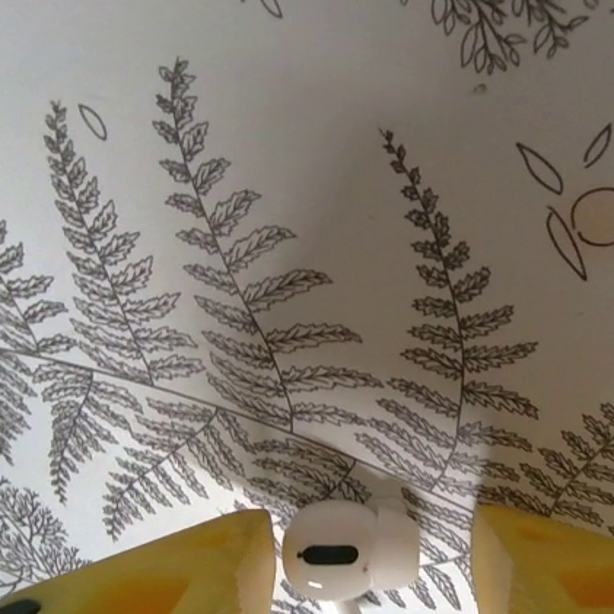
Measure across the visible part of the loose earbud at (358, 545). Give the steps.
Actual span ≈ 1.8 cm
Edges: (309, 595), (394, 510)
Span in the image = √((394 - 309)² + (595 - 510)²) = 120 px
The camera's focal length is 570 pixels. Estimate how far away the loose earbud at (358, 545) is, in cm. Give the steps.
Depth = focal length × actual span / span in the image = 570 × 1.8 / 120 = 8.6 cm
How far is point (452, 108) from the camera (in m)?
0.067
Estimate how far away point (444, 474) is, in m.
0.091
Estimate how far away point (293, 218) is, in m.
0.077
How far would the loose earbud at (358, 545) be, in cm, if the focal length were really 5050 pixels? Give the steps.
Depth = focal length × actual span / span in the image = 5050 × 1.8 / 120 = 75.8 cm
